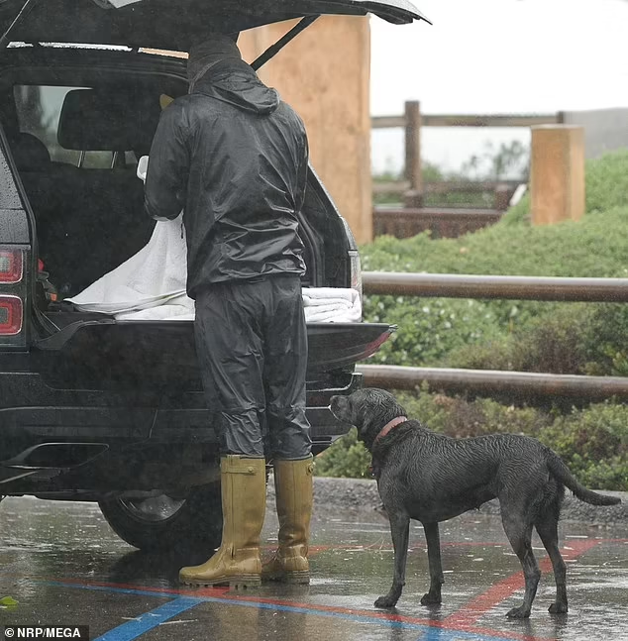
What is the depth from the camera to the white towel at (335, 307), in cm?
1292.2
